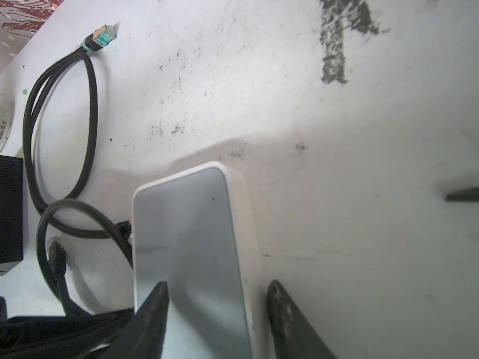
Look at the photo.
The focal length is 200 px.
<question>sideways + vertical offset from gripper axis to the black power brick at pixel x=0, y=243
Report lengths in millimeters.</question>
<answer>258mm left / 87mm down.</answer>
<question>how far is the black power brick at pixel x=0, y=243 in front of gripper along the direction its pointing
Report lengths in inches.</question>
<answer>4.8in.</answer>
